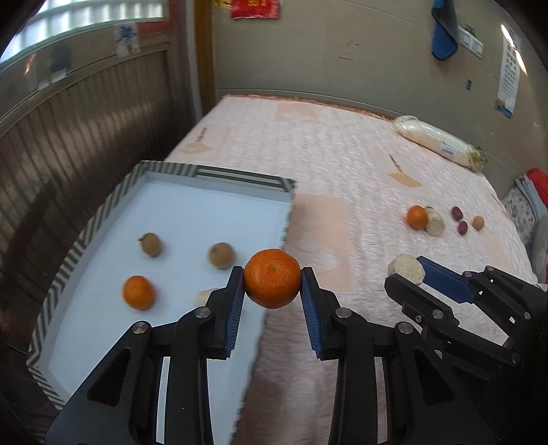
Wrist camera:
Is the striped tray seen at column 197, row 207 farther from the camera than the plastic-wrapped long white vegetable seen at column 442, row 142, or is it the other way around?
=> Probably the plastic-wrapped long white vegetable.
